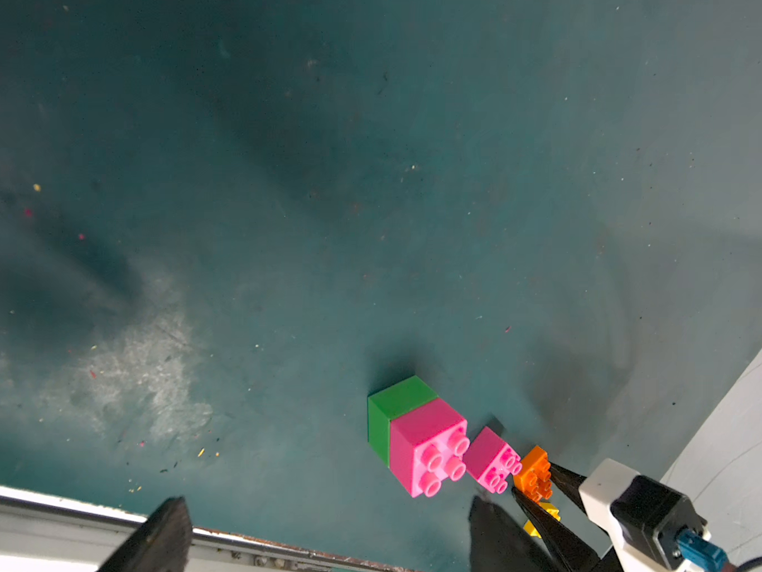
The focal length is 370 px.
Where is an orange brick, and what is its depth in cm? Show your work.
Position in the image: (533, 480)
Edges: (530, 452), (534, 500)
Size in the image = √((534 - 530)² + (500 - 452)²) = 48 px
Physical size ≈ 4.0 cm
Distance = focal length · physical size / size in the image = 370 · 4.0 / 48 = 30.8 cm
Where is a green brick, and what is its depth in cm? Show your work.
Position in the image: (399, 399)
Edges: (369, 444), (417, 377)
Size in the image = √((417 - 369)² + (444 - 377)²) = 82 px
Physical size ≈ 4.2 cm
Distance = focal length · physical size / size in the image = 370 · 4.2 / 82 = 19.0 cm
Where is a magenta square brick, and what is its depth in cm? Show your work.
Position in the image: (429, 441)
Edges: (411, 411), (445, 479)
Size in the image = √((445 - 411)² + (479 - 411)²) = 76 px
Physical size ≈ 3.6 cm
Distance = focal length · physical size / size in the image = 370 · 3.6 / 76 = 17.5 cm
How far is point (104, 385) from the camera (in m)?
0.129
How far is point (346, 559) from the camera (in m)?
0.247
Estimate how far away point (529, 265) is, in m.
0.224
